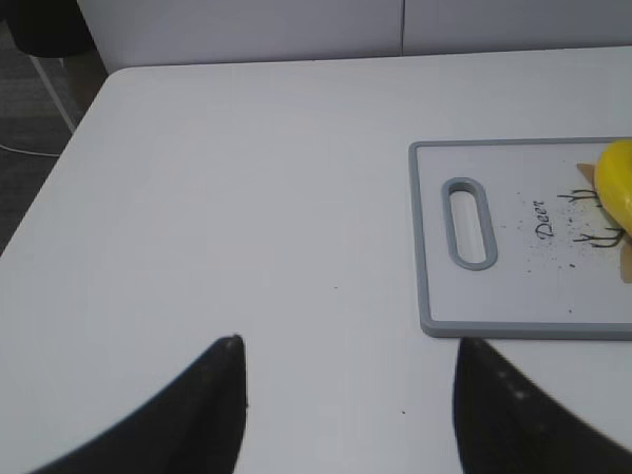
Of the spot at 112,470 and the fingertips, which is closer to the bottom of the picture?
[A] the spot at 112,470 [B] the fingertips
A

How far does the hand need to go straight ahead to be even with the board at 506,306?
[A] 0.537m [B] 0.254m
B

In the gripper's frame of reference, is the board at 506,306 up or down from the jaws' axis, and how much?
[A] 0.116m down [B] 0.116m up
A

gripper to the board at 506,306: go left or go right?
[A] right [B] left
A

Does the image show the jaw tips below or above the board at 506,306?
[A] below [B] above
A

